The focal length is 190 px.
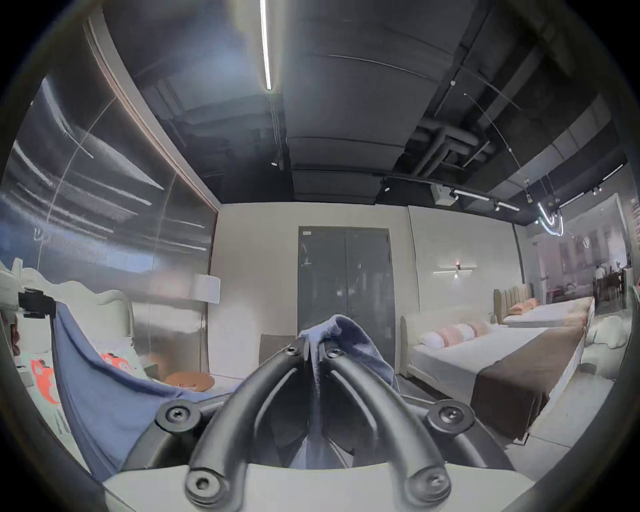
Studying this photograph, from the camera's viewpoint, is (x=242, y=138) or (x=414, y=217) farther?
(x=414, y=217)

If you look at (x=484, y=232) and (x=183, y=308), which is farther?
(x=484, y=232)

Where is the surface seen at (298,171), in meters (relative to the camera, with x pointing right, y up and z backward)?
(-0.281, 1.098, -2.258)

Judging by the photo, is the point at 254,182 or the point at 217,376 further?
the point at 254,182

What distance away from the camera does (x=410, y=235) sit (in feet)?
9.69

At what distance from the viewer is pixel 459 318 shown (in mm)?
2419

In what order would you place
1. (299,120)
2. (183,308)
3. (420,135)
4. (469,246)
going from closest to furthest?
(299,120), (183,308), (420,135), (469,246)

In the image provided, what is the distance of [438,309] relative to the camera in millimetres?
2626

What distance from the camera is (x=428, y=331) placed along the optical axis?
2.32m

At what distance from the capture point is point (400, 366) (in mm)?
2414

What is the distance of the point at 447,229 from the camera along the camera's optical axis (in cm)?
300.8

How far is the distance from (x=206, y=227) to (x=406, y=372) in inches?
143.43

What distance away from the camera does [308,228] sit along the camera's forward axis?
2.86 meters

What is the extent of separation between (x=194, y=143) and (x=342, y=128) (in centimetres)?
265.8

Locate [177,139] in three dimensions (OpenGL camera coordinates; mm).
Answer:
(-2287, 1889, -2083)

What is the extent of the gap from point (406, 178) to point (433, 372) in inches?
96.55

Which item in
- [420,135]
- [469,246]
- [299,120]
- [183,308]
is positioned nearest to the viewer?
[299,120]

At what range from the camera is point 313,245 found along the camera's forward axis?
2797 mm

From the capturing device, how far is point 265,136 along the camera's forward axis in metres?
2.58

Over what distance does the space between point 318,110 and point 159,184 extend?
173.2 centimetres

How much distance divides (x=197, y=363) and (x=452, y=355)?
10.277ft

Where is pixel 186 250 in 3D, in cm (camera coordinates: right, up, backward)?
(-168.1, 8.6, -201.2)

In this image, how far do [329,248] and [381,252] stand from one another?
82.2cm
